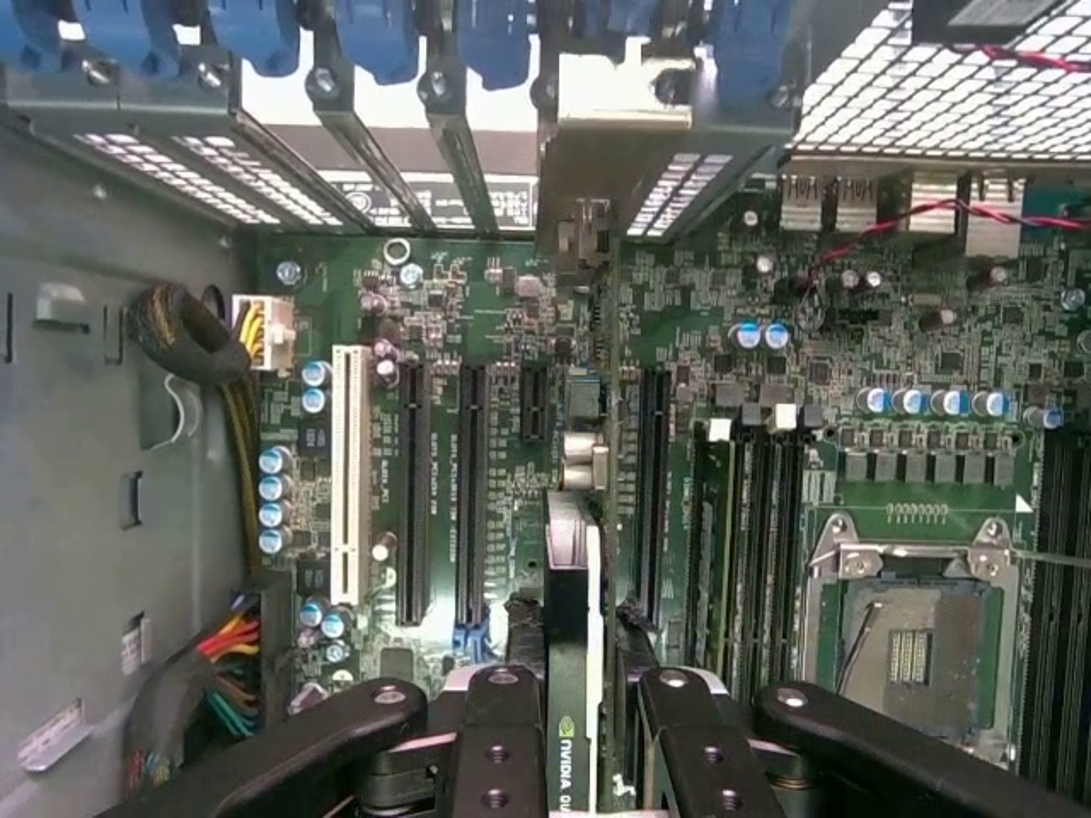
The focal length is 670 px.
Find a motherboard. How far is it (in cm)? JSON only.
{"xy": [805, 443], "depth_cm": 22.3}
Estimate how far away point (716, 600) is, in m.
0.235
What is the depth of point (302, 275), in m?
0.228
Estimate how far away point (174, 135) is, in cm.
13.0
